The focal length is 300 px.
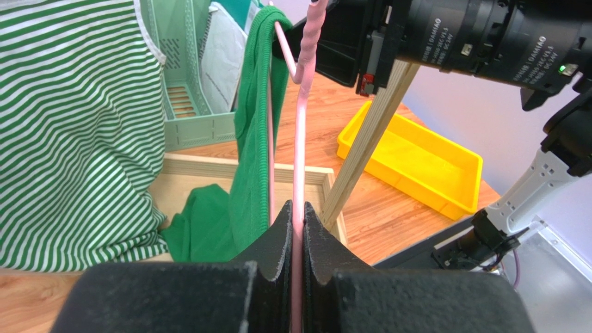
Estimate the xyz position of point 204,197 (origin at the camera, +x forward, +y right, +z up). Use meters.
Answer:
(0.577, -0.185, -0.054)

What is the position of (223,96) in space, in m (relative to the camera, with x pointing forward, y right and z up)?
(0.703, -0.179, 0.171)

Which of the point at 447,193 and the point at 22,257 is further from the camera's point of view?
the point at 447,193

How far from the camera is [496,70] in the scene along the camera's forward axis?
193 millimetres

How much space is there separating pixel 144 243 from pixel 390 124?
0.735 metres

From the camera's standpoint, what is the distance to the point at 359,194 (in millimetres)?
736

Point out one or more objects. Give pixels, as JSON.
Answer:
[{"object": "hanger", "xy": [299, 160]}]

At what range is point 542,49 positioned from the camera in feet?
0.575

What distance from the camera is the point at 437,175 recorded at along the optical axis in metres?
0.840

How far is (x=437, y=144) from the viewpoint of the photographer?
884 millimetres

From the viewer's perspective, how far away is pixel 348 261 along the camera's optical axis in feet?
0.263

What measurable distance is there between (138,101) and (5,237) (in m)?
0.239

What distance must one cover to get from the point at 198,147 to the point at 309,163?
10.77 inches

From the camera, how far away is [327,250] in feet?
0.288

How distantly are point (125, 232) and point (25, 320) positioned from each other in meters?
0.173

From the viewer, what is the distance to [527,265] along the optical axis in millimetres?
698

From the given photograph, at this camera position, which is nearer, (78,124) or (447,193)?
(78,124)

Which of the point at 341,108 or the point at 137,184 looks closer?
the point at 137,184
